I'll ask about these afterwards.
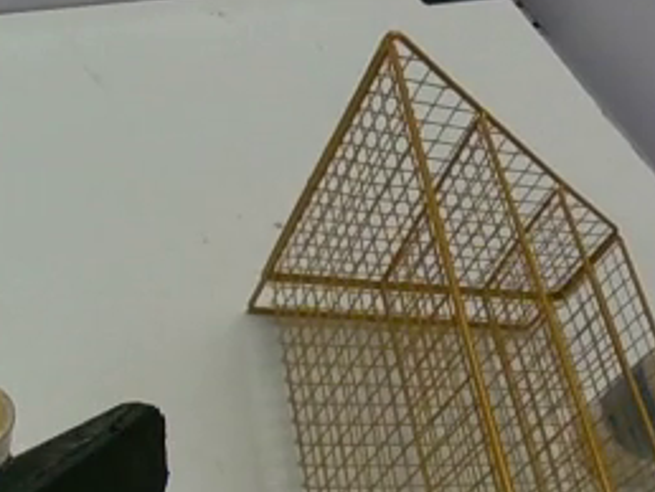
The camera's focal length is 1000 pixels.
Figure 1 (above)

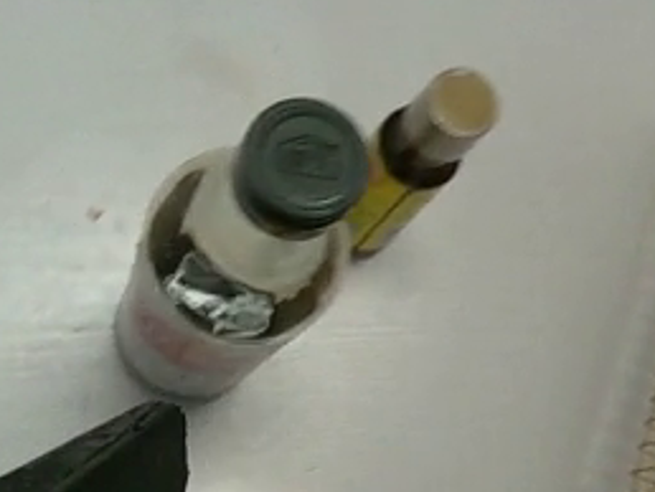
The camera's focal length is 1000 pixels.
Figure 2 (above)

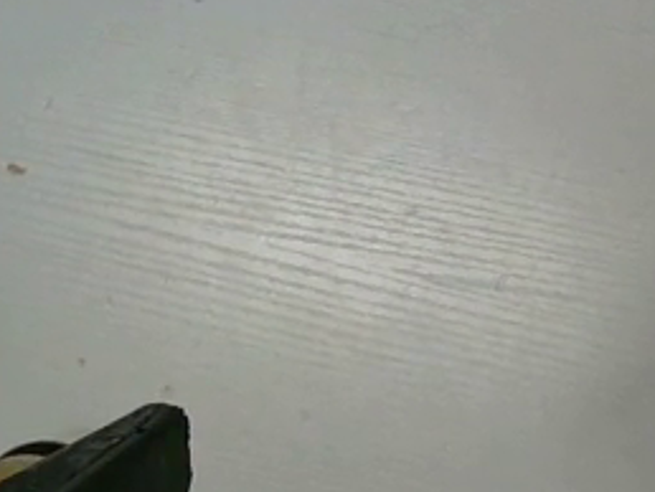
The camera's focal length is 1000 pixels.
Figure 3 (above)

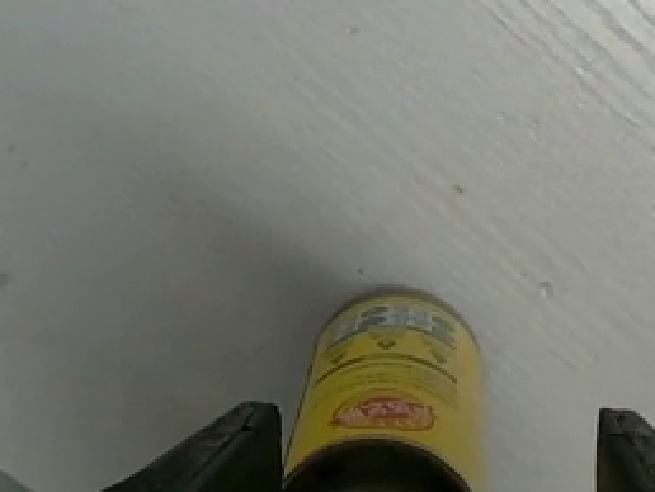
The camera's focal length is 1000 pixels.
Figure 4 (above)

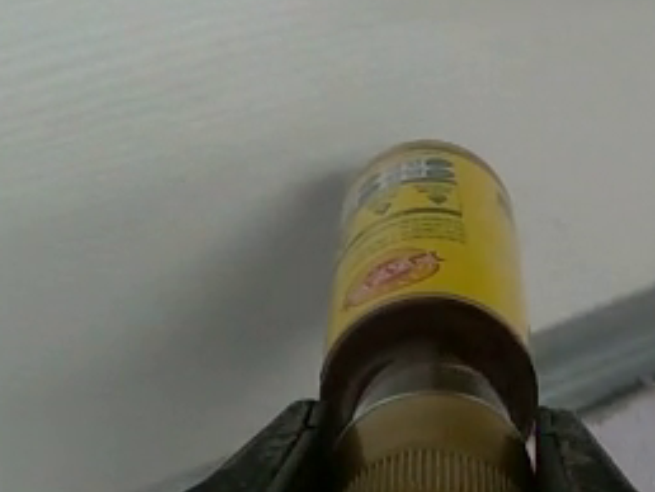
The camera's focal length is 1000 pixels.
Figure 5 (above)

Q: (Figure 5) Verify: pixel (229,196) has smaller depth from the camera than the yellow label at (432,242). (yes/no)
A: no
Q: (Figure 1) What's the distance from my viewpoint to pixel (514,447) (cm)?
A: 64.8 centimeters
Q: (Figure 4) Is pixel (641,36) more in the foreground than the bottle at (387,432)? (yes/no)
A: no
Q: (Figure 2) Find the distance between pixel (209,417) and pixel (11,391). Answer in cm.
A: 8.5 centimeters
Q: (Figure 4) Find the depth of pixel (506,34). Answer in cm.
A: 24.6 centimeters
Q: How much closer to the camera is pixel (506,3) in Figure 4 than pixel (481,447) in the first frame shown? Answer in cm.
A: 41.4 centimeters
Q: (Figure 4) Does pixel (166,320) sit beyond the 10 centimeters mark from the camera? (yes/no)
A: yes
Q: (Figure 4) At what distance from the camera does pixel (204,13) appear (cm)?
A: 25.3 centimeters
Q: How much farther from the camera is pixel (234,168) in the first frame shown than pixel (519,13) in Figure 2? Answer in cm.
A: 15.1 centimeters
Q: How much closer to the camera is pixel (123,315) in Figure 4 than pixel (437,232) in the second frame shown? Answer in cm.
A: 25.0 centimeters
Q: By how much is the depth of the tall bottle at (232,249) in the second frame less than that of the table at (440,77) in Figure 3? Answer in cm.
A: 14.6 centimeters
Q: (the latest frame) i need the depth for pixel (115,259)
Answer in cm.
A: 31.1 centimeters
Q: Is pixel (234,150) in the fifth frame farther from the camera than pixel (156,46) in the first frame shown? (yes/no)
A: no
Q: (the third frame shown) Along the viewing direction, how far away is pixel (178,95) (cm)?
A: 42.3 centimeters
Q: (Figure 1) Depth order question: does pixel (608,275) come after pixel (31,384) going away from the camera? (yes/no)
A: yes
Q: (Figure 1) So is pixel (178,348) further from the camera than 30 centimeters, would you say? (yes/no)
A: yes
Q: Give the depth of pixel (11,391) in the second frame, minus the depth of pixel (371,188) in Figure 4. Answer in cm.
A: 19.3 centimeters
